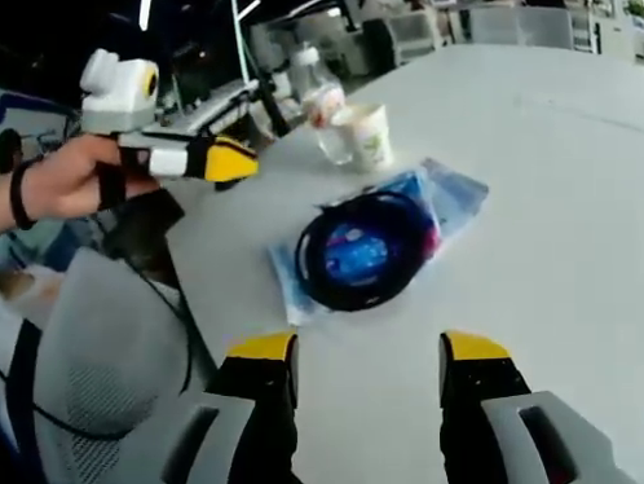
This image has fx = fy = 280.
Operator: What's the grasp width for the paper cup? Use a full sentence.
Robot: Edge to edge, the paper cup spans 56 millimeters.
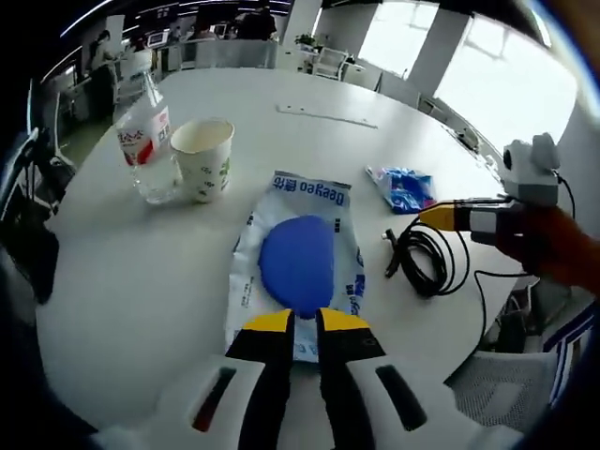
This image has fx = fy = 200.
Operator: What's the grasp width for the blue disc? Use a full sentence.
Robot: Edge to edge, the blue disc spans 71 millimeters.
